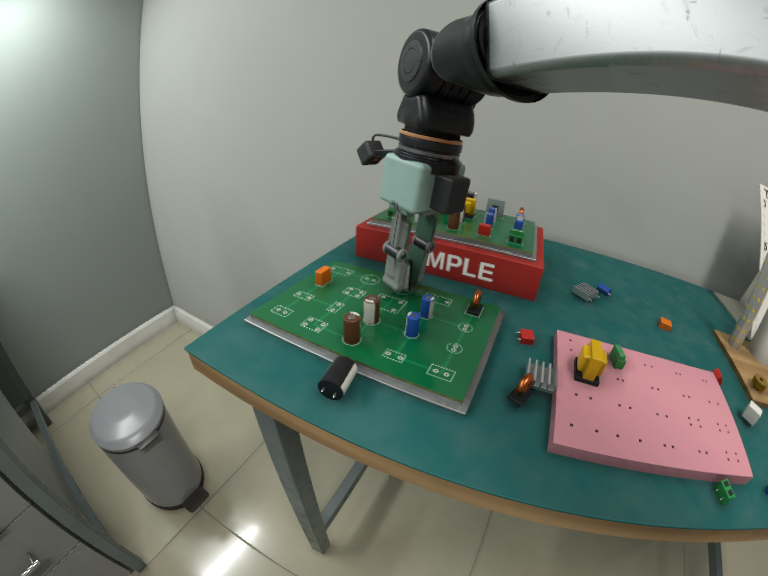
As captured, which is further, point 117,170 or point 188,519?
point 117,170

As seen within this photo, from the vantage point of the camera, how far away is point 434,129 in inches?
10.47

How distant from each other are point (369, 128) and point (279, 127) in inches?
11.21

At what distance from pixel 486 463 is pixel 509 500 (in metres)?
0.033

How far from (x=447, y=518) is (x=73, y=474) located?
4.480 ft

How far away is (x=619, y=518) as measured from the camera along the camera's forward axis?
0.491 ft

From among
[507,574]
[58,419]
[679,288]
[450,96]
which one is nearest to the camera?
[450,96]

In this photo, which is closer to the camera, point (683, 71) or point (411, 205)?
point (683, 71)

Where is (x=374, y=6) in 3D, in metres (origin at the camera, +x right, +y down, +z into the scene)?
(-0.022, -0.645, 0.564)

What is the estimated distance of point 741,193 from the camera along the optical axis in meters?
0.382

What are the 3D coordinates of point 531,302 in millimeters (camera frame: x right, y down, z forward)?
(194, 19, 406)

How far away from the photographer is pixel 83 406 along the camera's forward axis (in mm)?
976

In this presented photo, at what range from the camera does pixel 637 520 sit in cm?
14.4

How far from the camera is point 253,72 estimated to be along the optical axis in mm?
766

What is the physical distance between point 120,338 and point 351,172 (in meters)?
1.432

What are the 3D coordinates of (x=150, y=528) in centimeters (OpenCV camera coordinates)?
(-72.9, 75.1, 65.0)

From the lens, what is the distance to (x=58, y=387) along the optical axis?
933mm

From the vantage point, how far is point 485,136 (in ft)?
2.020

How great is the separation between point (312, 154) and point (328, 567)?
3.713 feet

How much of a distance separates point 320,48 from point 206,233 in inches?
32.49

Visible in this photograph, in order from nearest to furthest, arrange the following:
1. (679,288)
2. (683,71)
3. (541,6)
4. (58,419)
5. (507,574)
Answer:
1. (683,71)
2. (541,6)
3. (679,288)
4. (507,574)
5. (58,419)

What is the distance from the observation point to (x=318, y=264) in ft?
1.547

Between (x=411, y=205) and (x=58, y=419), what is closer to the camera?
(x=411, y=205)
